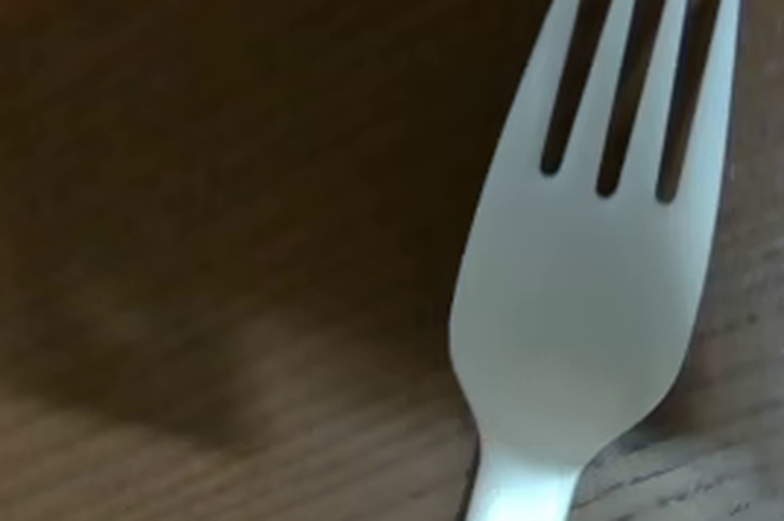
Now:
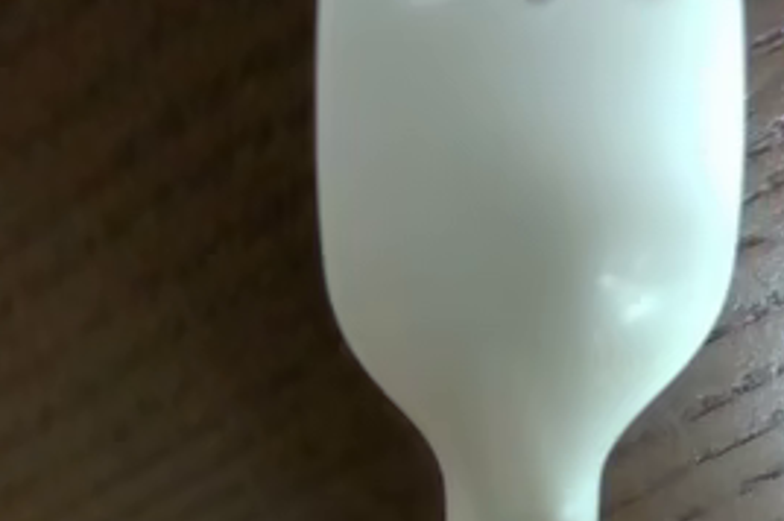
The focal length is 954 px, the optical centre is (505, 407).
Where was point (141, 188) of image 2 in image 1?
[304, 275]
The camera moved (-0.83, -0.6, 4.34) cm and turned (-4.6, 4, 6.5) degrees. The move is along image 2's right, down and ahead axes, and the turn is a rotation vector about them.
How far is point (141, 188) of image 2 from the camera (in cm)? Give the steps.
Same point in image 1: (304, 275)
Lens distortion: small
Without the rotation = (304, 275) rotated by (4.6, -4, -6.5) degrees = (211, 221)
Parallax in x = 211 - 141 = 70 px
Pixels from centre = 211 - 505 = -294 px
Depth = (focal length * move right - pixels from centre * move ahead) / parallax = (954 * (-0.83) - (-294) * 4.34) / 70 = (-791.82 - (-1275.96)) / 70 = 484.14 / 70 = 6.9 cm
